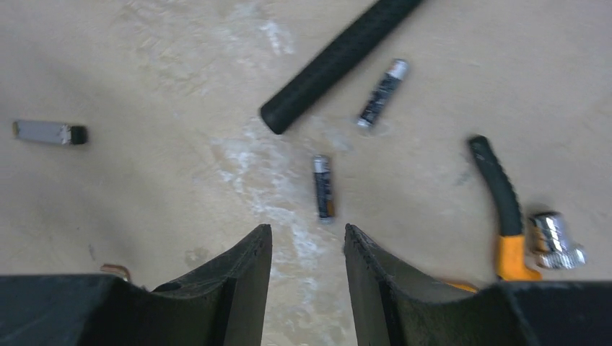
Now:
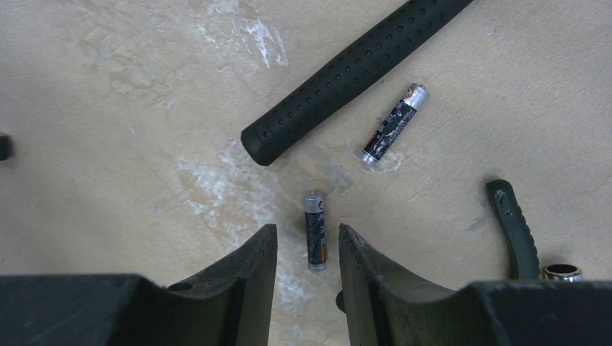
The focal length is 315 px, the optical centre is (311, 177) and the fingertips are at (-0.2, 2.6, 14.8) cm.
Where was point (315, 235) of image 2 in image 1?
[322, 192]
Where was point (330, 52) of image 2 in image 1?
[328, 40]
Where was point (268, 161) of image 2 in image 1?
[281, 129]
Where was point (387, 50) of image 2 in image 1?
[369, 32]
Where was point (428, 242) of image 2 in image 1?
[421, 197]
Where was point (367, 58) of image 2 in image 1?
[354, 40]
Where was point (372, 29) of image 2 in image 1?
[359, 18]
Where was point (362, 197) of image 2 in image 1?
[361, 159]
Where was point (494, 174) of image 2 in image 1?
[474, 133]
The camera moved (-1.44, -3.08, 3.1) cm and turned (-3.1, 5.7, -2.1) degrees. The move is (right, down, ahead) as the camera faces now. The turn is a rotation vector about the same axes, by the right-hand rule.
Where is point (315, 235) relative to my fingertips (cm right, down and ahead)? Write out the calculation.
Same point in image 1: (322, 192)
Lens distortion: small
Without the rotation = (322, 192) rotated by (3.1, -5.7, 2.1) degrees = (290, 175)
Disparity in y = 175 - 235 = -60 px
Pixels from centre = 175 - 177 = -2 px
Depth = (focal length · move down - pixels from centre · move ahead) / disparity = (315 · (-3.08) - (-2) · 3.1) / (-60) = (-970.2 - (-6.2)) / (-60) = -964 / (-60) = 16.1 cm
Right of the camera = (x - centre x) · depth / focal length = (315 - 311) · 16.1 / 315 = 0.2 cm
Down from the camera = (y - centre y) · depth / focal length = (235 - 177) · 16.1 / 315 = 3.0 cm
From the fingertips = (right, down, depth) - fingertips = (0.2, 3.0, 16.1) - (-0.2, 2.6, 14.8) = (0.4, 0.4, 1.3) cm
Between the fingers? maybe
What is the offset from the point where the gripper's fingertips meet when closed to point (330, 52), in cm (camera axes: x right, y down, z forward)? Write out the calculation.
Same point in image 1: (328, 40)
Lens distortion: small
Without the rotation = (328, 40) rotated by (3.1, -5.7, 2.1) degrees = (302, 20)
Disparity in y = 20 - 52 = -32 px
Pixels from centre = 20 - 177 = -157 px
Depth = (focal length · move down - pixels from centre · move ahead) / disparity = (315 · (-3.08) - (-157) · 3.1) / (-32) = (-970.2 - (-486.7)) / (-32) = -483.5 / (-32) = 15.1 cm
Right of the camera = (x - centre x) · depth / focal length = (330 - 311) · 15.1 / 315 = 0.9 cm
Down from the camera = (y - centre y) · depth / focal length = (52 - 177) · 15.1 / 315 = -6.0 cm
From the fingertips = (right, down, depth) - fingertips = (0.9, -6.0, 15.1) - (-0.2, 2.6, 14.8) = (1.1, -8.6, 0.3) cm
Between the fingers? no
